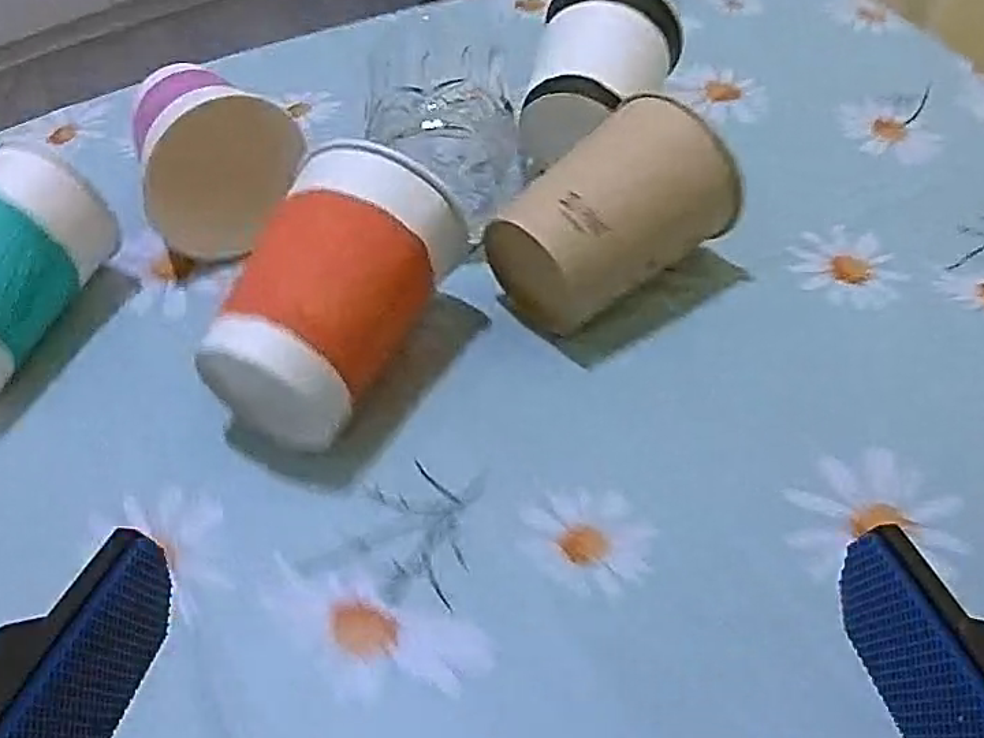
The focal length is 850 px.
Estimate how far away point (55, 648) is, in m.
0.08
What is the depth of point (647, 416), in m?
0.30
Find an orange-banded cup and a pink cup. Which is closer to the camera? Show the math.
Orange-banded cup: at (336, 298), depth ~ 26.8 cm
Pink cup: at (207, 168), depth ~ 33.1 cm
Depths: 26.8 < 33.1
Closer to the camera: orange-banded cup
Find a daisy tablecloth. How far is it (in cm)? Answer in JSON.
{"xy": [644, 483], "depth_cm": 28.1}
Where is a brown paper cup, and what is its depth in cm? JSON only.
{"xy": [617, 216], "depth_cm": 30.2}
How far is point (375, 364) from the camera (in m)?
0.28
